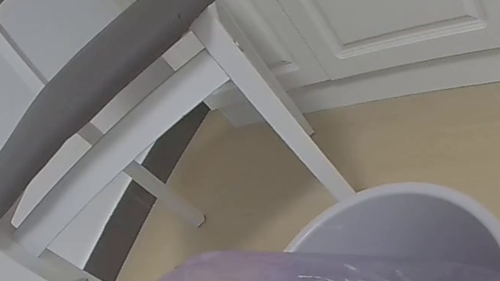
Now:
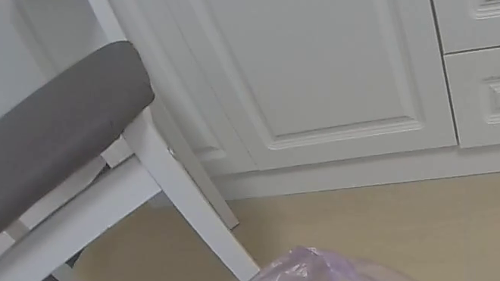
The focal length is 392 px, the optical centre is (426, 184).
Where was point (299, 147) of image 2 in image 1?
[367, 54]
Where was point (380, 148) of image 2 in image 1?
[445, 50]
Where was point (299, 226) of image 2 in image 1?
[370, 130]
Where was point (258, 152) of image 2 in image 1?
[328, 62]
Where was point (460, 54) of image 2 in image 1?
out of view
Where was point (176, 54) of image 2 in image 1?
out of view
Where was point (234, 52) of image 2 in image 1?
out of view
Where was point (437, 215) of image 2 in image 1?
out of view
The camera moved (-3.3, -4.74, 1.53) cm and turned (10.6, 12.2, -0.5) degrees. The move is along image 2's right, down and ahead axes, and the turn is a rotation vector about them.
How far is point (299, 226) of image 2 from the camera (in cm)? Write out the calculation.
Match in image 1: (370, 130)
Lens distortion: small
Corrected for the turn = (370, 130) rotated by (-10.6, -12.2, 0.5) degrees = (282, 201)
Shift in y = 201 − 226 = -25 px
Pixels from centre = 201 − 184 = 17 px
Depth = (focal length × move down − pixels from centre × move ahead) ÷ shift = (392 × (-4.74) − 17 × 1.53) ÷ (-25) = (-1858.08 − 26.01) ÷ (-25) = -1884.09 ÷ (-25) = 75.4 cm
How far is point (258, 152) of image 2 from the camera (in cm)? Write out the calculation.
Match in image 1: (328, 62)
Lens distortion: too large to triangulate
Depth by eye ≈ 72.2 cm
